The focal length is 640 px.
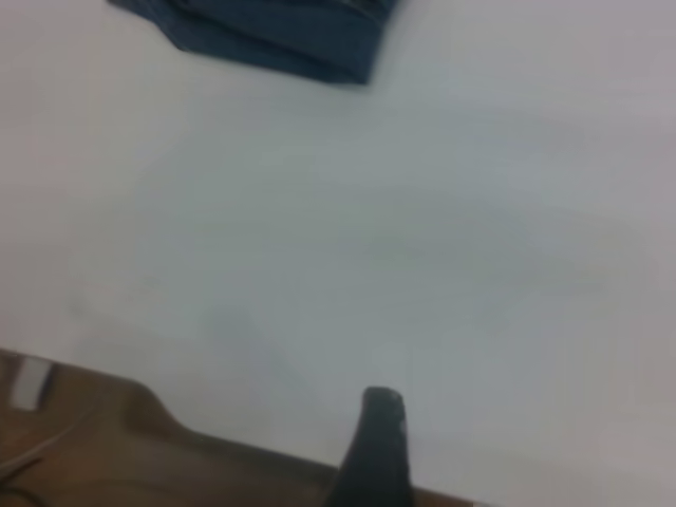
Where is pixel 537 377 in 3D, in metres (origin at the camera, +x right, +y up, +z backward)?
(0.139, -0.081, -0.439)

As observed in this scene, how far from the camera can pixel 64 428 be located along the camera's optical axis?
0.474 metres

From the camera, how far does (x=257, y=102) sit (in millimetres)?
546

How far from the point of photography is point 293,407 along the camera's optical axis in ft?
1.494

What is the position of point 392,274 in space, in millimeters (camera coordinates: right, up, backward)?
(45, -11, -477)

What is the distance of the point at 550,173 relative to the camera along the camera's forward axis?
0.487m

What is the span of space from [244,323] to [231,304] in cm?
1.9

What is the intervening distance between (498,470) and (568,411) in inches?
2.43

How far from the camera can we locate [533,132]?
501mm

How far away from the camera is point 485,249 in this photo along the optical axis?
474 mm

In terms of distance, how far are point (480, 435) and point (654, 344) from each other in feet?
0.435

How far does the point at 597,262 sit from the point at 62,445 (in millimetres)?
407

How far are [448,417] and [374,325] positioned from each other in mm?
81

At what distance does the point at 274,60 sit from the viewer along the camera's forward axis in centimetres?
54.9

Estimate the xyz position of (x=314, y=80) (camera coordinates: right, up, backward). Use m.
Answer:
(-0.015, 0.151, -0.545)

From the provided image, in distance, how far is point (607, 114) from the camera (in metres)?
0.498

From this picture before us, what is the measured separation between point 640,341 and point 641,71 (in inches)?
8.54

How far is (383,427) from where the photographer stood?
0.106m
